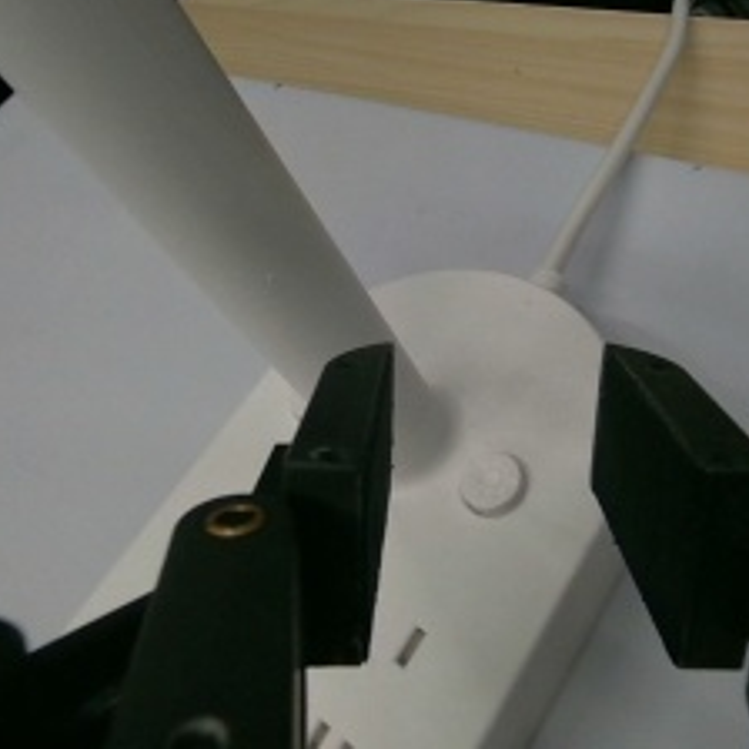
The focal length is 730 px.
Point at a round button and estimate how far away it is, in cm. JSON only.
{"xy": [489, 486], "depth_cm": 15.0}
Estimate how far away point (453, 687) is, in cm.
13.3
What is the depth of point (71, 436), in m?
0.252
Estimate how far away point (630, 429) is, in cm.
9.0
